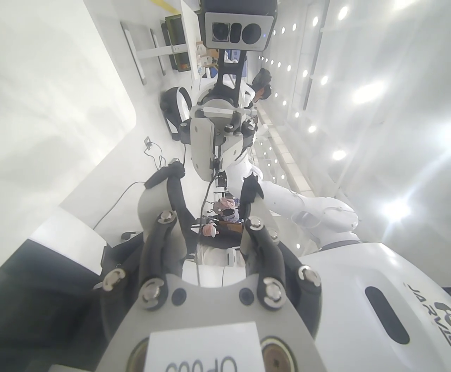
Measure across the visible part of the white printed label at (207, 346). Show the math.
Physical span ≈ 3.3 cm
Edge pixels: (147, 346), (260, 346)
Apparent span = 260 - 147 = 113 px
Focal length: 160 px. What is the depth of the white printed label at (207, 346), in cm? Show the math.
Distance from the camera = focal length · physical span / apparent span = 160 · 3.3 / 113 = 4.7 cm
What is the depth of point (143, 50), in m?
1.630
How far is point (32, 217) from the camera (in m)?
0.236
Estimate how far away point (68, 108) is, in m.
0.299
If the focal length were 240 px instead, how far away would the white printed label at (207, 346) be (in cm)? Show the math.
Distance from the camera = focal length · physical span / apparent span = 240 · 3.3 / 113 = 7.0 cm
